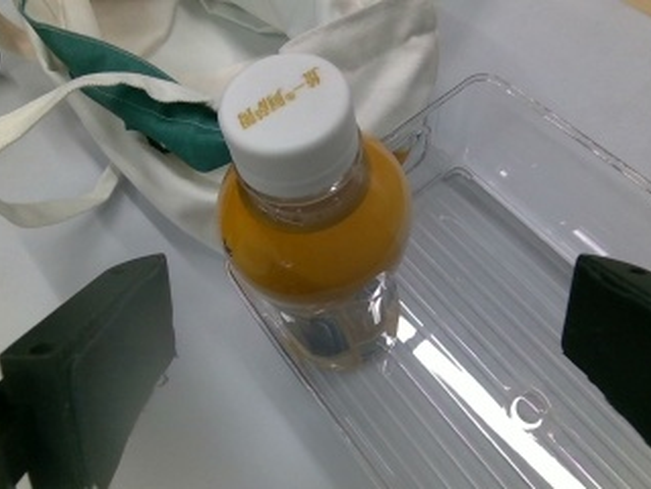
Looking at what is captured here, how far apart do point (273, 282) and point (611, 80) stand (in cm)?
29.4

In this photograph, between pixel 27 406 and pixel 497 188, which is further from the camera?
pixel 497 188

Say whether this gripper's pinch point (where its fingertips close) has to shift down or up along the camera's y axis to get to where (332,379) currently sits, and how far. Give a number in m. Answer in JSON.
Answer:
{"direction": "down", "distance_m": 0.064}

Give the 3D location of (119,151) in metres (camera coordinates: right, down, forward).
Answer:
(-0.124, -0.055, 0.264)

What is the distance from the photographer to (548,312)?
9.18 inches

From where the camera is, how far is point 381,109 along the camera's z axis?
0.20m

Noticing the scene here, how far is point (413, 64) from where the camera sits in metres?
0.20

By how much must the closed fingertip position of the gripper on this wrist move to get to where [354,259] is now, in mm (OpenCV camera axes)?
(-1, -2, 6)

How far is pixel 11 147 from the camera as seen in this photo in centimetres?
33.1

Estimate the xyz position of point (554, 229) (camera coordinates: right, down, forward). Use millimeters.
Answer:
(131, -9, 253)

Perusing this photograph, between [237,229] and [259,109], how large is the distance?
3.8 cm

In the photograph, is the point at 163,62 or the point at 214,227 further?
the point at 163,62

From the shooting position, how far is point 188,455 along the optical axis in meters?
0.23

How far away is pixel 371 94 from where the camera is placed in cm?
20.4

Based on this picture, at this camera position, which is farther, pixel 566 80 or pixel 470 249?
pixel 566 80

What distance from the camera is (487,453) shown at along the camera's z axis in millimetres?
209

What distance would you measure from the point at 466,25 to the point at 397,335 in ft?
0.79

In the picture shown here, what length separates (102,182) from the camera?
11.33 inches

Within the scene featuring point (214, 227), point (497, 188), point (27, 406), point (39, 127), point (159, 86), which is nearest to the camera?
point (27, 406)

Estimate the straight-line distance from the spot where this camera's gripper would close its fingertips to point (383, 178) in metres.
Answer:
0.03

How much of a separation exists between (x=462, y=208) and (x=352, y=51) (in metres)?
0.12

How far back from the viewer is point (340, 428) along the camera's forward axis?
0.22 metres

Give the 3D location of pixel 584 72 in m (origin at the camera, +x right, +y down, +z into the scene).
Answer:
(0.177, -0.118, 0.299)

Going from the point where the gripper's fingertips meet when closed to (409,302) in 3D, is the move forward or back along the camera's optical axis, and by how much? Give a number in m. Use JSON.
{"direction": "forward", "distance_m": 0.132}

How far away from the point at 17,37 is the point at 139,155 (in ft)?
0.46

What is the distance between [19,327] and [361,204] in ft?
0.84

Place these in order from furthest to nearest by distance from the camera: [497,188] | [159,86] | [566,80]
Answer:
[566,80], [497,188], [159,86]
